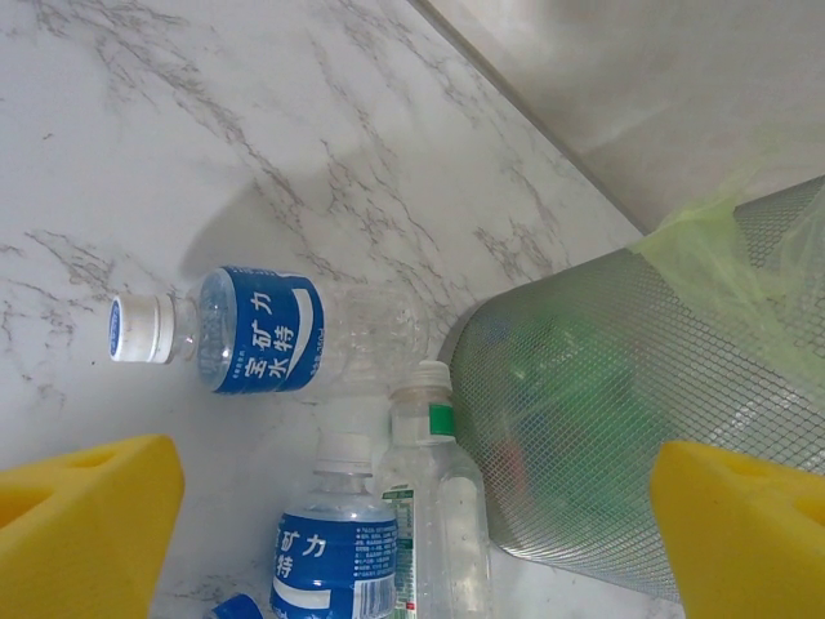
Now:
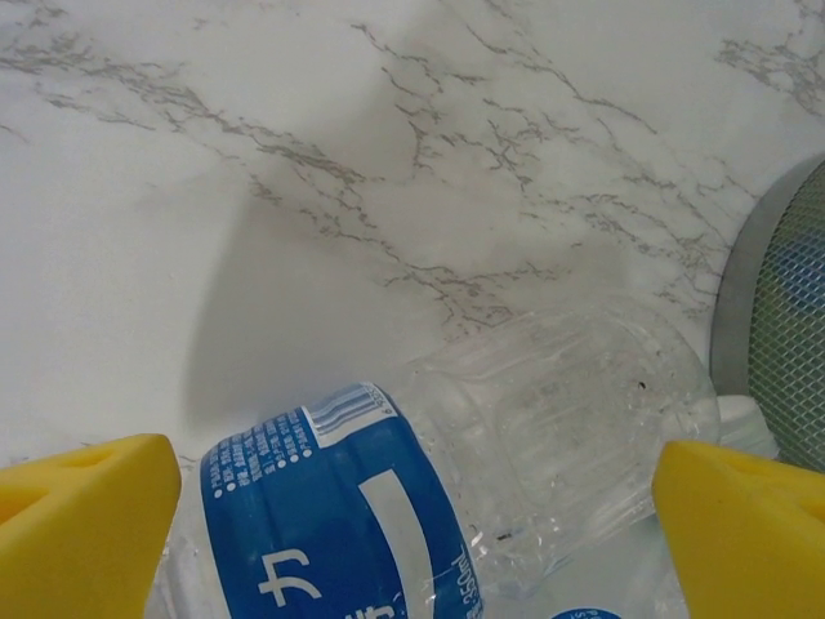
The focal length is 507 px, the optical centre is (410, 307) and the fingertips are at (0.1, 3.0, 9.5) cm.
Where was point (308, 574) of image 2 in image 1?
[268, 304]
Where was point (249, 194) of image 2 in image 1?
[250, 185]
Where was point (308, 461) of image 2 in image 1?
[273, 277]
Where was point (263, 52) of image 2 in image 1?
[279, 130]
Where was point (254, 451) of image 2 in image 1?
[248, 268]
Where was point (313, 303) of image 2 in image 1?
[261, 247]
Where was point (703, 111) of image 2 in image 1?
[462, 252]
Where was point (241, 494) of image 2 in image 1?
[245, 274]
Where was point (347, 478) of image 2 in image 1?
[288, 285]
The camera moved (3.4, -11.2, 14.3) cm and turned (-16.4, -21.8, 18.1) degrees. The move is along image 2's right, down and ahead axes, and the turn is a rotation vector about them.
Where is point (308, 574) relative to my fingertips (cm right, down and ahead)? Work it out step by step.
In image 1: (268, 304)
Lens distortion: small
With the camera's turn undone = (268, 304) rotated by (16.4, 21.8, -18.1) degrees = (444, 172)
Shift in y = 172 - 574 = -402 px
Pixels from centre = 172 - 307 = -135 px
Depth = (focal length * move down - pixels from centre * move ahead) / shift = (507 * (-11.2) - (-135) * 14.3) / (-402) = (-5678.4 - (-1930.5)) / (-402) = -3747.9 / (-402) = 9.3 cm
Right of the camera = (x - centre x) * depth / focal length = (308 - 410) * 9.3 / 507 = -1.9 cm
Down from the camera = (y - centre y) * depth / focal length = (574 - 307) * 9.3 / 507 = 4.9 cm
Offset = (right, down, depth) - fingertips = (-1.9, 4.9, 9.3) - (0.1, 3.0, 9.5) = (-2.0, 1.9, -0.2) cm
Would closing now pinch that exact spot? maybe
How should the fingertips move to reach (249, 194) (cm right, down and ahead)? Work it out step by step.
In image 1: (250, 185)
Lens distortion: small
With the camera's turn undone = (250, 185) rotated by (16.4, 21.8, -18.1) degrees = (386, 60)
Shift in x = 386 - 249 = 137 px
Pixels from centre = 386 - 410 = -24 px
Depth = (focal length * move right - pixels from centre * move ahead) / shift = (507 * 3.4 - (-24) * 14.3) / 137 = (1723.8 - (-343.2)) / 137 = 2067 / 137 = 15.1 cm
Right of the camera = (x - centre x) * depth / focal length = (249 - 410) * 15.1 / 507 = -4.8 cm
Down from the camera = (y - centre y) * depth / focal length = (194 - 307) * 15.1 / 507 = -3.4 cm
Offset = (right, down, depth) - fingertips = (-4.8, -3.4, 15.1) - (0.1, 3.0, 9.5) = (-4.9, -6.4, 5.6) cm
Would closing now pinch that exact spot? no
